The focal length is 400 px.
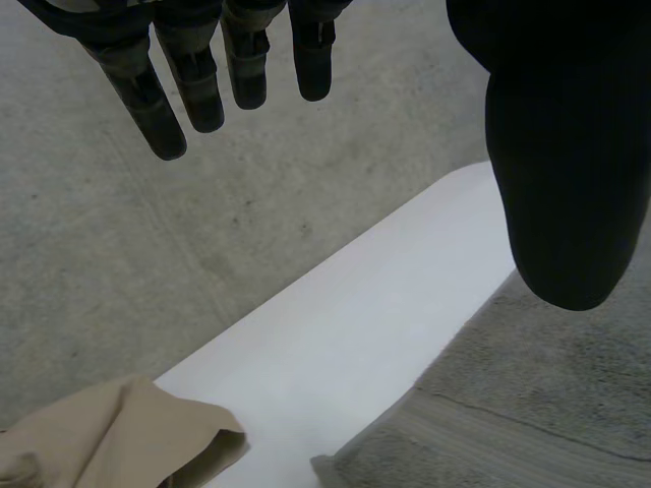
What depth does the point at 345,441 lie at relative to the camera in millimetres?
301

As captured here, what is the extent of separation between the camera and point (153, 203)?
624 mm

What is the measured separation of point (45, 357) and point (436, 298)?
0.532 meters

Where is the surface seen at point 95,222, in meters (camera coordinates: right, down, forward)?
(-0.339, -0.037, 0.582)

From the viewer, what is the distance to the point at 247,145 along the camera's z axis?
27.77 inches

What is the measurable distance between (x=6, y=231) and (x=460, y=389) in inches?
23.21

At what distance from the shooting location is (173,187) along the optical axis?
64.0 cm

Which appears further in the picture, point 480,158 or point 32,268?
point 480,158

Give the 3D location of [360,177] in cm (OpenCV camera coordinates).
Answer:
(7.1, -14.6, 83.3)

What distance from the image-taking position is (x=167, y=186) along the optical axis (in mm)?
636

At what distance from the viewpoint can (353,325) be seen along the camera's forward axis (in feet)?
1.528

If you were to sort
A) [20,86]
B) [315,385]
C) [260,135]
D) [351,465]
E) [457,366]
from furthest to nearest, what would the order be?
1. [260,135]
2. [20,86]
3. [315,385]
4. [457,366]
5. [351,465]

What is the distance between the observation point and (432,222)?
675 mm

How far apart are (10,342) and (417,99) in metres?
0.881

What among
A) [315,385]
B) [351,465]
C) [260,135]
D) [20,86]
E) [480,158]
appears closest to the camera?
[351,465]

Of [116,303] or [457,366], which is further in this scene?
[116,303]

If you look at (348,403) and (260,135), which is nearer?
(348,403)

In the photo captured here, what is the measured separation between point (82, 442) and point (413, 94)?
34.51 inches

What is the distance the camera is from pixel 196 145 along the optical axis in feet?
2.165

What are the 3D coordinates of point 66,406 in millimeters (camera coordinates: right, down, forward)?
(-277, 169, 422)

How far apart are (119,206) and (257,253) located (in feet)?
0.765

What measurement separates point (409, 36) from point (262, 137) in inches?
18.09

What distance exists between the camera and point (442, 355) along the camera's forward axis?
34.0 cm
